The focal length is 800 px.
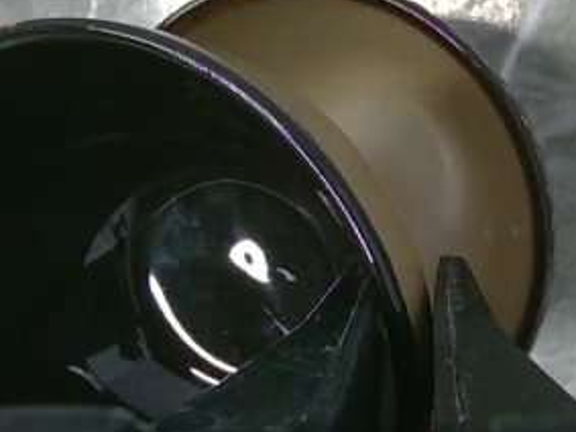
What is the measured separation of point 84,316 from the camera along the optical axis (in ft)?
0.610

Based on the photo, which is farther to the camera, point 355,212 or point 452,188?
point 452,188

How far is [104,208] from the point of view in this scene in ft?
0.602

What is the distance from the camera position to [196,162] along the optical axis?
0.586 ft

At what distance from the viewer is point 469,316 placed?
0.356 ft

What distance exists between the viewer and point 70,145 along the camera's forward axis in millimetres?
170

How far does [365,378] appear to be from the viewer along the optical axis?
97mm

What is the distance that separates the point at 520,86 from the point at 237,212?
0.084m

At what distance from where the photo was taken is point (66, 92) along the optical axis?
15.8 cm

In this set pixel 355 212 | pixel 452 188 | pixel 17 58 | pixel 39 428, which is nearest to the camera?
pixel 39 428

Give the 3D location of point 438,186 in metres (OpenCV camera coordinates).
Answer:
(0.031, -0.006, 0.165)

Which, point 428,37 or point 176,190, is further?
point 176,190

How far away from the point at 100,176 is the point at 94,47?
0.143 feet

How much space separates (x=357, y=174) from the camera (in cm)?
12.6

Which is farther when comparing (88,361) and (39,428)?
(88,361)

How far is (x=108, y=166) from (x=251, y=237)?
1.32 inches

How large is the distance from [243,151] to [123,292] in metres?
0.043

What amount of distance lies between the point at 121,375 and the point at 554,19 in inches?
5.39

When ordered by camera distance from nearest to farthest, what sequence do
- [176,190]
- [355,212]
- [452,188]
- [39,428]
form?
[39,428], [355,212], [452,188], [176,190]

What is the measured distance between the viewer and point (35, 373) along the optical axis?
0.588 ft

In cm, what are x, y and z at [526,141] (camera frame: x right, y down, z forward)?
(4.7, -1.5, 15.3)

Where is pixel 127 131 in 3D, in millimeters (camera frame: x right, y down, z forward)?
(-32, -17, 170)
